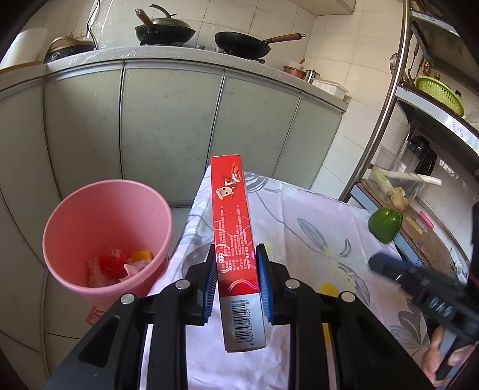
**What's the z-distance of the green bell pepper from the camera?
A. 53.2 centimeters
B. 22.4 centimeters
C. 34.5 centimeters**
C

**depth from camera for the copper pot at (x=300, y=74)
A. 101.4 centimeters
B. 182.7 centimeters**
A

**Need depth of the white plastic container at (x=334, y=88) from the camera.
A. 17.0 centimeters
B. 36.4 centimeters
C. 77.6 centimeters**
C

